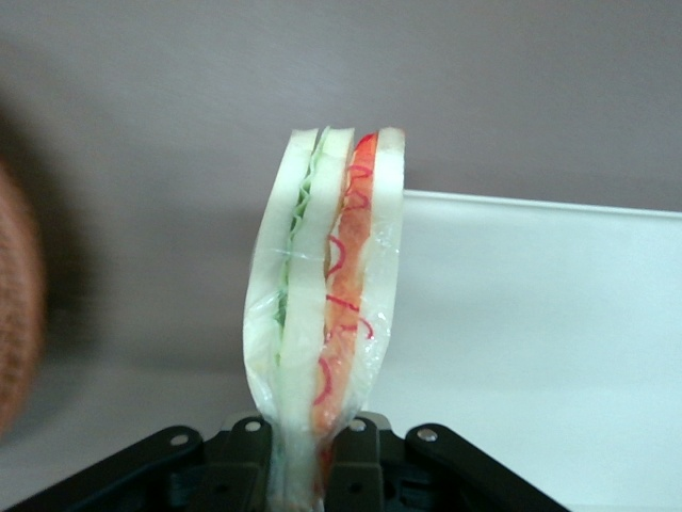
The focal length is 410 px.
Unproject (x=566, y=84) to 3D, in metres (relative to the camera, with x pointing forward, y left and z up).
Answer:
(0.257, -0.139, 0.111)

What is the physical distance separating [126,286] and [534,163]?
280 mm

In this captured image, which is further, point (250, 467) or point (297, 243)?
point (297, 243)

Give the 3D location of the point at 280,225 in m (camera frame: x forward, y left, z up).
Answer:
(0.134, 0.020, 0.012)

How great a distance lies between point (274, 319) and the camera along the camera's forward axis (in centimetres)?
12.3

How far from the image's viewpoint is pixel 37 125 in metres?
0.24

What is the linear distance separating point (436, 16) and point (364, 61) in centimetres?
4.9

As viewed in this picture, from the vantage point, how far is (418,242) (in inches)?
10.91

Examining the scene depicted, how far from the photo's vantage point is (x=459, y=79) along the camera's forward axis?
253 millimetres

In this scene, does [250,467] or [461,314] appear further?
[461,314]

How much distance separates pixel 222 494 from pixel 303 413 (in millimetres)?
34

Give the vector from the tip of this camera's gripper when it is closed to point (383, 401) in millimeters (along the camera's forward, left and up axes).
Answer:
(143, -41, -51)

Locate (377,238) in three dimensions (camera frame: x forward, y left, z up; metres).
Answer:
(0.130, -0.011, 0.007)

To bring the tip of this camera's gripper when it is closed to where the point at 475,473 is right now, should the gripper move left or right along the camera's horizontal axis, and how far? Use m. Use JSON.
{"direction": "right", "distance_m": 0.043}

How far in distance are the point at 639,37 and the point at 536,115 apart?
0.07 metres

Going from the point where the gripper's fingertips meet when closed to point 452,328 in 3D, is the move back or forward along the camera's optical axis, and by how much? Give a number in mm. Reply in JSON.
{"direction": "forward", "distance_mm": 131}

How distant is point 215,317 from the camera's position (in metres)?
0.28

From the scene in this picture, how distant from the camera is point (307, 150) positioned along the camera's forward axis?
14.9 centimetres

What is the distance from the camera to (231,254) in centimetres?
27.3

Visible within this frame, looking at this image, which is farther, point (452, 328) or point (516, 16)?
point (452, 328)

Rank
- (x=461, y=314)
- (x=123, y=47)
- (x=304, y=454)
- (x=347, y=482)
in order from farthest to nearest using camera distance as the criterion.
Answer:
(x=461, y=314) > (x=123, y=47) > (x=304, y=454) > (x=347, y=482)

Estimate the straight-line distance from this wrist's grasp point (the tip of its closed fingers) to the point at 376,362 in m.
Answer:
0.05

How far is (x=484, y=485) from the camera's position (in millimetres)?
92

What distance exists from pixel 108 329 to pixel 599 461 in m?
0.39

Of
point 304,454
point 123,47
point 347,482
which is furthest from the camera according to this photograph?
point 123,47

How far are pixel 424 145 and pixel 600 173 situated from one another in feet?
0.40

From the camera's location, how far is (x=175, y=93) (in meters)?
0.25
